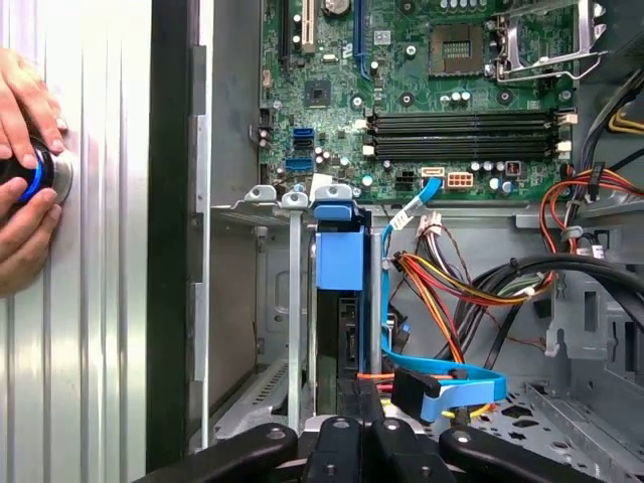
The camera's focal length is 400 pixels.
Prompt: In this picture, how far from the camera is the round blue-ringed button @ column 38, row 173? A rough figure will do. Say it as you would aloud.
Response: Thirty-five centimetres

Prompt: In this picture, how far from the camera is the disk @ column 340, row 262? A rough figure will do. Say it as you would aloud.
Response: Eighteen centimetres

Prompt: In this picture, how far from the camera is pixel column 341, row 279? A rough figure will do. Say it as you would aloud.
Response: Eighteen centimetres

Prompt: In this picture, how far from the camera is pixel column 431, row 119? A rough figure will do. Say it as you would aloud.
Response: Thirty-one centimetres

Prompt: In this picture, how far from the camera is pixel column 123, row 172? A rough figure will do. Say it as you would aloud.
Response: Thirty-seven centimetres

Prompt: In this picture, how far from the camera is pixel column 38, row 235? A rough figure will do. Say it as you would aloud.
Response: Thirty-six centimetres

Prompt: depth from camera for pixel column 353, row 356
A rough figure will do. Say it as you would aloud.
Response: Nineteen centimetres

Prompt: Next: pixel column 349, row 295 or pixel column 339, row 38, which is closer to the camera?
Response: Pixel column 349, row 295

